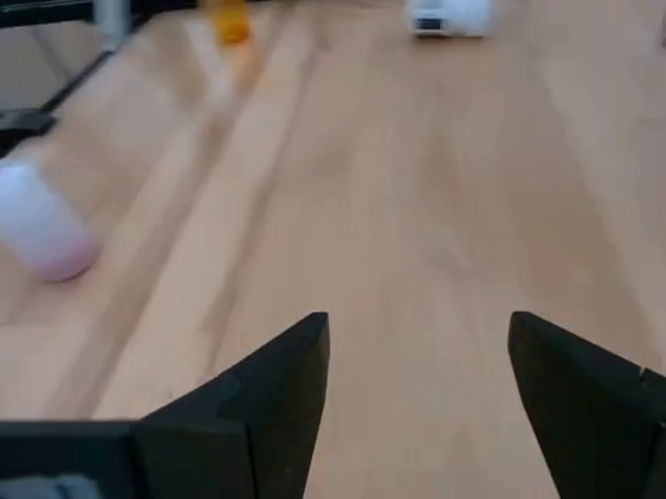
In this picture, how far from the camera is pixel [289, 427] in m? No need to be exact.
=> 0.07 metres
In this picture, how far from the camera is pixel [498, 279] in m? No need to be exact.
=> 0.21 metres
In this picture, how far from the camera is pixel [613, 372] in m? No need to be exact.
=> 0.07 metres
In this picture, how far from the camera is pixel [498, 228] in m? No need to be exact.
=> 0.23 metres
